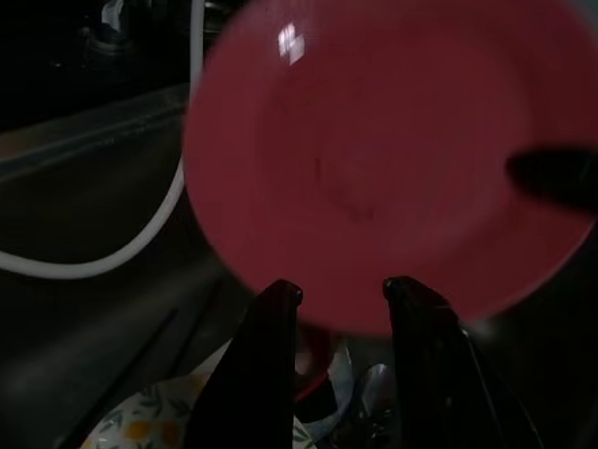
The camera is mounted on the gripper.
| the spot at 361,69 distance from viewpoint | 26.0 centimeters |
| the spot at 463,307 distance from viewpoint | 22.6 centimeters |
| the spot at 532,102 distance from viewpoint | 24.9 centimeters |
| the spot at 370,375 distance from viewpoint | 46.3 centimeters |
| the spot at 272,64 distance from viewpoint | 26.0 centimeters |
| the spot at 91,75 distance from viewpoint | 40.6 centimeters |
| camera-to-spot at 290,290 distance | 10.1 centimeters |
